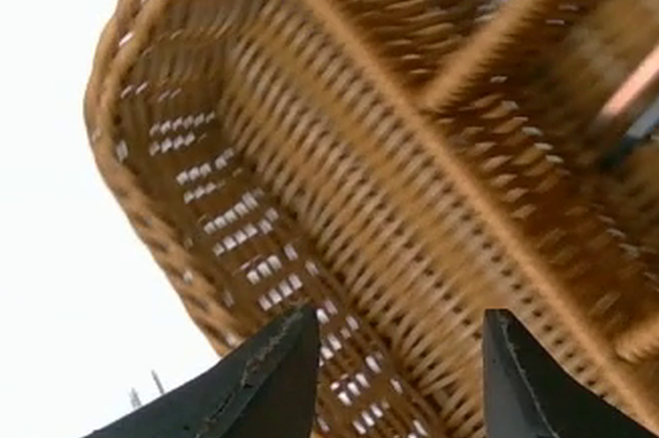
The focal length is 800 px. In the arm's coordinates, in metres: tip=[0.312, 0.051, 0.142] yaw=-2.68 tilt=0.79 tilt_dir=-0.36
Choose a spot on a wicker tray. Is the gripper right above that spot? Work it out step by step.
Wicker tray: pixel (314, 126)
Where the gripper would land: (634, 180)
Gap right in the picture ≈ -0.125 m
Gap up in the picture ≈ 0.003 m
Picture right, in the arm's axes = (cos(yaw), sin(yaw)) = (cos(-2.68), sin(-2.68)) = (-0.895, -0.445)
Picture up, in the arm's axes = (-sin(yaw), cos(yaw)) = (0.445, -0.895)
Move = gap right × picture right + gap up × picture up = -0.125 × (-0.895, -0.445) + 0.003 × (0.445, -0.895) = (0.113, 0.053) m
Target = tip + move = (0.312, 0.051) + (0.113, 0.053) = (0.425, 0.104) m
Length of the move = √(0.113² + 0.053²) = 0.125 m
Lined up (within 0.02 m)? 0.125 ≥ 0.02, so no
